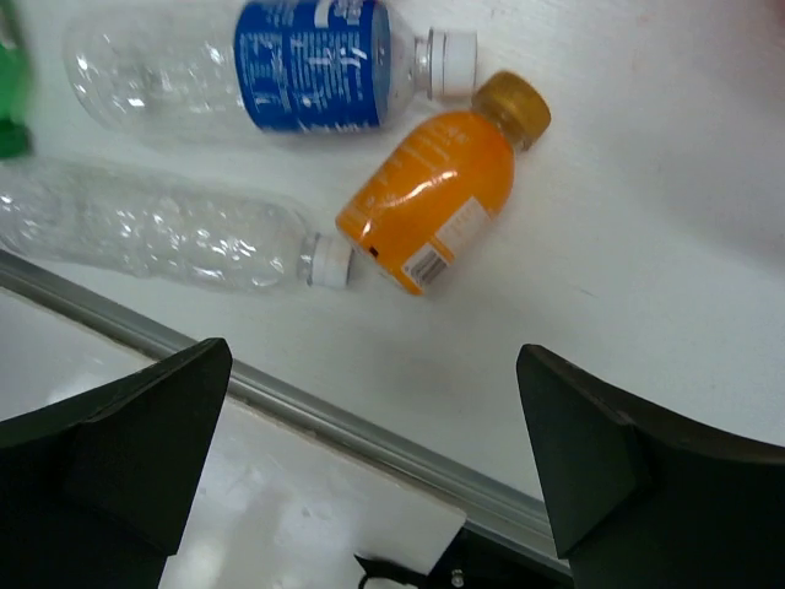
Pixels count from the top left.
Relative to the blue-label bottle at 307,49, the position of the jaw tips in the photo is lower.
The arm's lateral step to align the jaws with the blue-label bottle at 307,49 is 3 centimetres left.
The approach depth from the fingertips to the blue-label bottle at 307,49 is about 14 centimetres.
